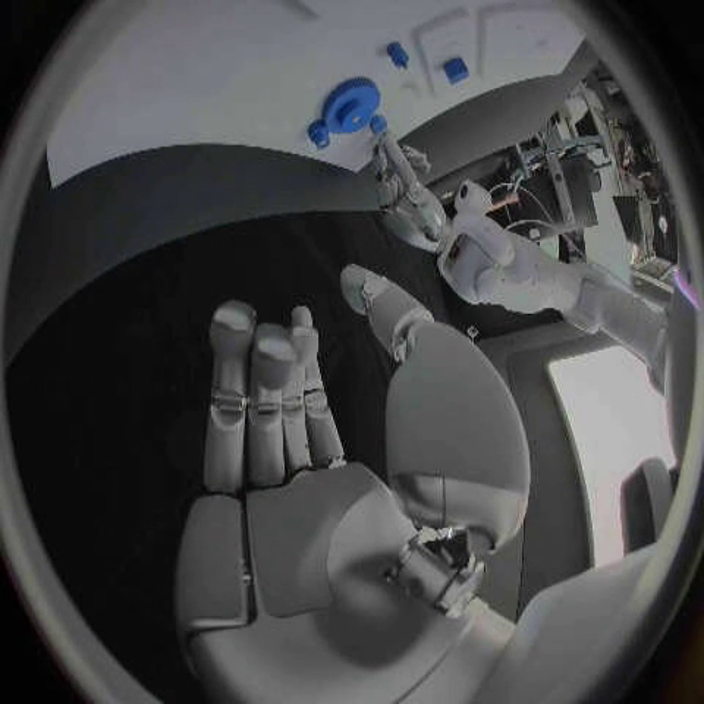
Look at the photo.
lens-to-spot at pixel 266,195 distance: 250 millimetres
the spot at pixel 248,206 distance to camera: 246 millimetres
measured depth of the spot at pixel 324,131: 153 millimetres
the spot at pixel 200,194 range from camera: 156 millimetres
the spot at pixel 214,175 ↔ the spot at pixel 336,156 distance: 168 millimetres
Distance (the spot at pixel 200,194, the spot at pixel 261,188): 92 millimetres
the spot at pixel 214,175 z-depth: 147 millimetres
